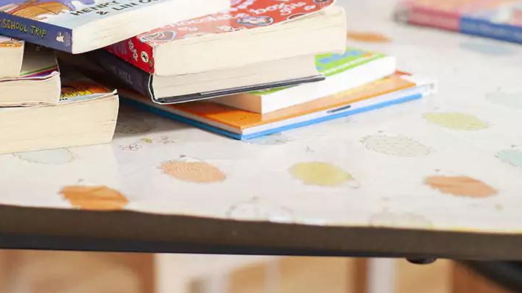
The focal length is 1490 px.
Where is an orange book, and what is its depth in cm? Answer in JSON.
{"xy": [293, 114], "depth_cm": 87.5}
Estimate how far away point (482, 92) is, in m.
0.941
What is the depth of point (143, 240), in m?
0.786
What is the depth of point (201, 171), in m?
0.822
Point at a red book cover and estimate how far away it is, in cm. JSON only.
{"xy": [236, 19], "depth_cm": 88.5}
